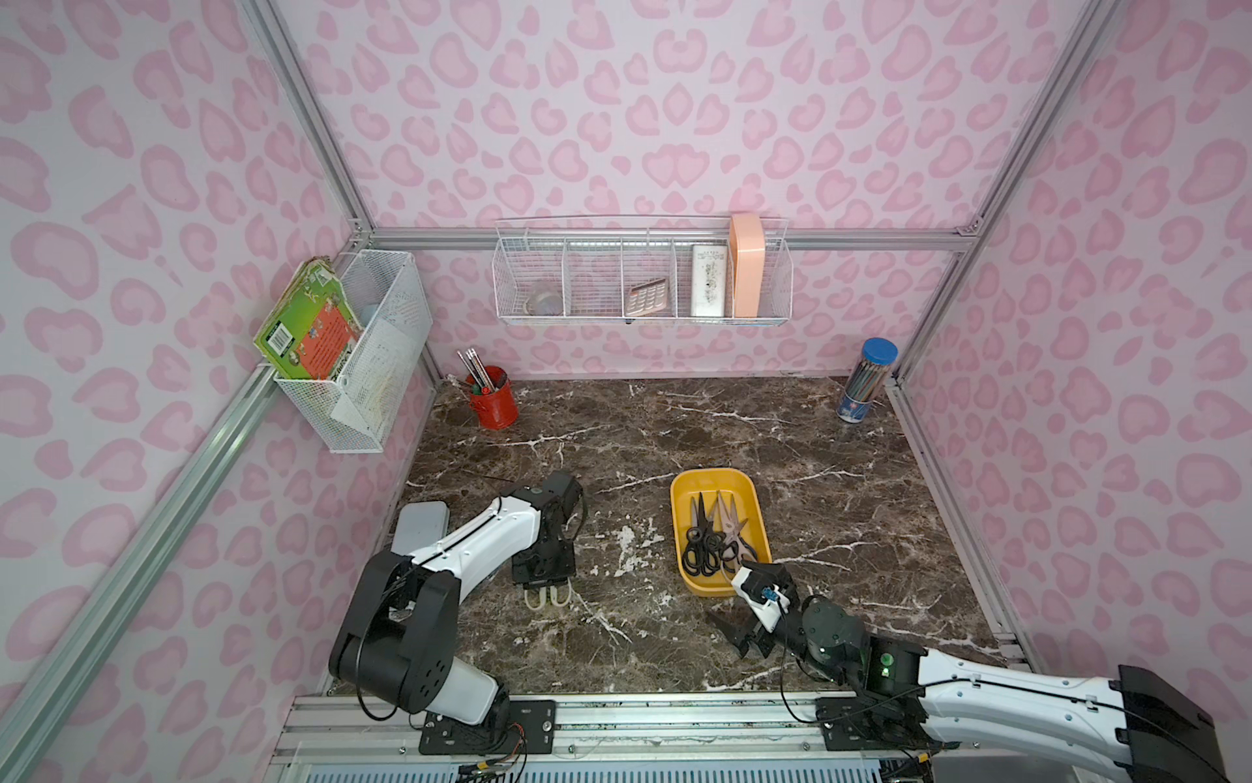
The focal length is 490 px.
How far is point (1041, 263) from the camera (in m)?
0.846
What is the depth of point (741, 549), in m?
0.915
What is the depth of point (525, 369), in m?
1.270
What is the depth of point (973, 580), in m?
0.911
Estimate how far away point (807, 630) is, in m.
0.598
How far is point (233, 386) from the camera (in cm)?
67.6
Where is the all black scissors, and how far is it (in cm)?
(704, 543), 91.6 cm
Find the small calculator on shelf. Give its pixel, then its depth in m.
(647, 297), 0.962 m
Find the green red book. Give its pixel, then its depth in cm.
(308, 325), 73.2 cm
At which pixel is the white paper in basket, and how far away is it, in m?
(378, 361), 0.871 m
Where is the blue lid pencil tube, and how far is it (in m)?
(878, 353), 1.001 m
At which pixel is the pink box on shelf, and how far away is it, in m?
(748, 248), 0.830 m
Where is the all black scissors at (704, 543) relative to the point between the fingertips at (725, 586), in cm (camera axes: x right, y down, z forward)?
-1.6, -3.3, 13.9
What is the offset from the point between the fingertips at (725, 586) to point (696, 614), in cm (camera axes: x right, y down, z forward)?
-3.6, 8.0, 8.6
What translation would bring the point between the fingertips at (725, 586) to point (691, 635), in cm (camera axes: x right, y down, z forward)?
-4.8, 10.7, 6.4
